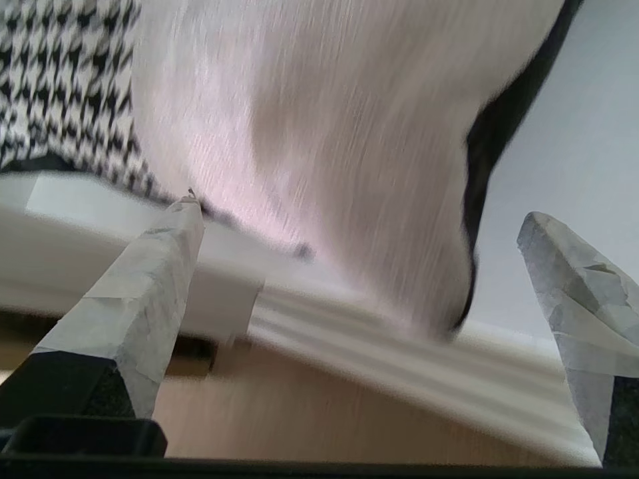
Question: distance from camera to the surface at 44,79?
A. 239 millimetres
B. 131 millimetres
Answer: A

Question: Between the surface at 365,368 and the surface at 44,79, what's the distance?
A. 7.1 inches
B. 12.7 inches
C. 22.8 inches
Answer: C

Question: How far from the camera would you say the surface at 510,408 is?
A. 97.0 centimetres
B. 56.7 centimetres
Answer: B

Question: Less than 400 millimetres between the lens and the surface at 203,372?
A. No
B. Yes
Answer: A

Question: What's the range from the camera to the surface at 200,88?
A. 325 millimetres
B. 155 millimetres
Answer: B

